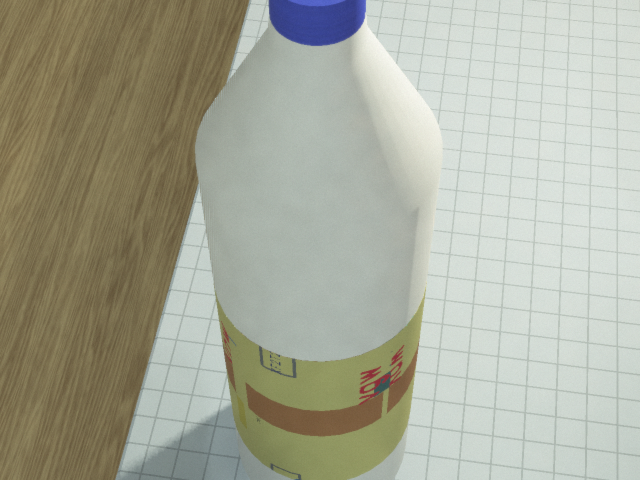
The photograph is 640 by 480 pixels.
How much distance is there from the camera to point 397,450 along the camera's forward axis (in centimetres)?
54.5

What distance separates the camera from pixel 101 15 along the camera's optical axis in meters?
1.822

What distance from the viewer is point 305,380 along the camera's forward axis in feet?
1.467

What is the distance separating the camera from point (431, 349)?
61.6cm

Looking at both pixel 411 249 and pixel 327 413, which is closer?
pixel 411 249

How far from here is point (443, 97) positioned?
2.383ft

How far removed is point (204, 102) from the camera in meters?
1.708

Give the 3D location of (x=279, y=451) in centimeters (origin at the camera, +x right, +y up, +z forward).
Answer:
(-1.8, -9.6, 50.9)

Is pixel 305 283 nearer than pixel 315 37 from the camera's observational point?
No

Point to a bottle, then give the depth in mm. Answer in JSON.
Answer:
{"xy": [319, 243], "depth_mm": 371}

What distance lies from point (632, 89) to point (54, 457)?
90.2 cm

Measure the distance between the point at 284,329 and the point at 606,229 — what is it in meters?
0.308

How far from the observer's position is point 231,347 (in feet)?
1.525

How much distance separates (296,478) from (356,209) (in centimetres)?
20.2

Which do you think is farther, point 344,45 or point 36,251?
point 36,251

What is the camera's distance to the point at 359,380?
0.452m

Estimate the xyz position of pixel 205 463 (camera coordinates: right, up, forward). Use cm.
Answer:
(-5.9, -11.5, 57.7)
